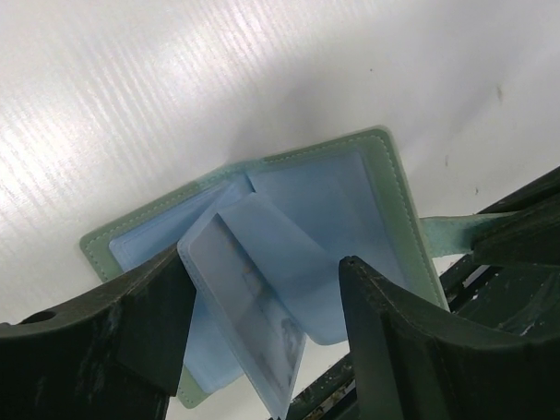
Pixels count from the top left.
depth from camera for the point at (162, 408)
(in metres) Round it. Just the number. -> 0.11
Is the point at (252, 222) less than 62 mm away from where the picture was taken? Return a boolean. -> false
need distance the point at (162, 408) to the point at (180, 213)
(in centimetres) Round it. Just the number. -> 9
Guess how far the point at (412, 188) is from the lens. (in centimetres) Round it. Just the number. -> 23
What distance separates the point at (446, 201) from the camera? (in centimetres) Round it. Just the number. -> 24
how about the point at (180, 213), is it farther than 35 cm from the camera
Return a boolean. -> false
